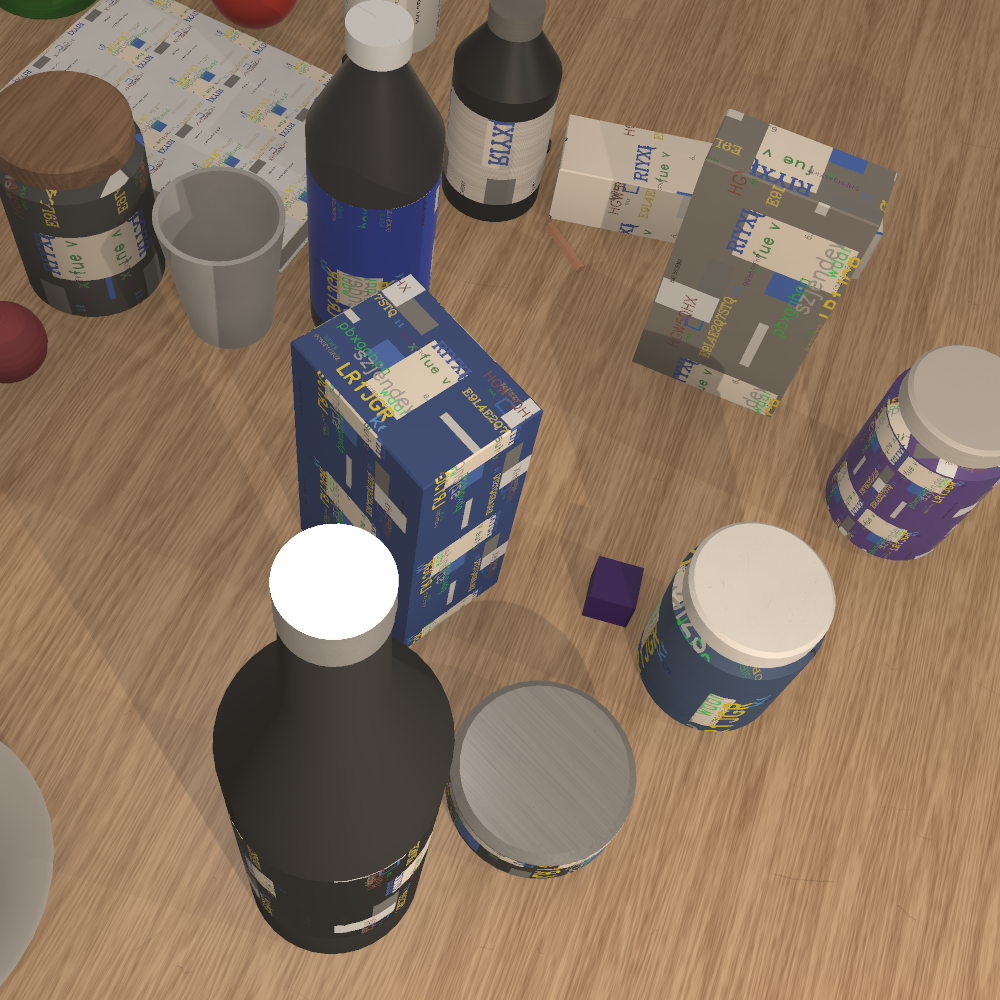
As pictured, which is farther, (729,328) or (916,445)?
(729,328)

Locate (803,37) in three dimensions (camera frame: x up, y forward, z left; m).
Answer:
(0.328, 0.858, -0.215)

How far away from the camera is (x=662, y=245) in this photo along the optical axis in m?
0.747

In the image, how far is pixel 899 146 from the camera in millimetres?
815

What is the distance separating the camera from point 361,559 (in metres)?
0.286

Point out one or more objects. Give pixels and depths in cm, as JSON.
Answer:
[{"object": "can", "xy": [540, 779], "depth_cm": 53.8}]

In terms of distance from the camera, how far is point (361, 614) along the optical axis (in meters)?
0.279

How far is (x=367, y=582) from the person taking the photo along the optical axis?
0.930 feet

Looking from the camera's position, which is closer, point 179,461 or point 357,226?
point 357,226

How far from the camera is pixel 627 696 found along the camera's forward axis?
600mm

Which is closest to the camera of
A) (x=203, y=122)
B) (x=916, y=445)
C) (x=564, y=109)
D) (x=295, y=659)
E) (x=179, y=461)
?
(x=295, y=659)

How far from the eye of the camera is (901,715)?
2.008 ft

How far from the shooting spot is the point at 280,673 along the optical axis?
1.043ft

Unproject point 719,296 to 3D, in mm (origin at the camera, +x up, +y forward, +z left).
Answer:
(106, 629, -114)

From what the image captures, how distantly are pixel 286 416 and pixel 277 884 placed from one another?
298 mm

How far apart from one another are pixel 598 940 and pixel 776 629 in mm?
162

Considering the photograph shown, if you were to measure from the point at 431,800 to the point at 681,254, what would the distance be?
34.4 cm

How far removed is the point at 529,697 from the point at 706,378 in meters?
0.231
